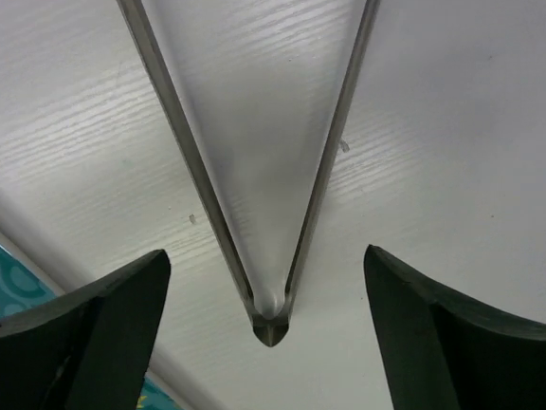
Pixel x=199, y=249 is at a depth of 8.5 in.
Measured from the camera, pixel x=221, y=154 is 7.8 in away.
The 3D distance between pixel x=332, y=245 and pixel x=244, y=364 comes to 4.0 in.
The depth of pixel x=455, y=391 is 2.9 in.
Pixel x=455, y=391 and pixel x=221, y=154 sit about 6.0 in from each other.
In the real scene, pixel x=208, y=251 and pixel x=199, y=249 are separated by 0.2 in, point to point.
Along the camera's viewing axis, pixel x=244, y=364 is 9.6 in out.
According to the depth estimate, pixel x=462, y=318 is 3.0 in from the camera.
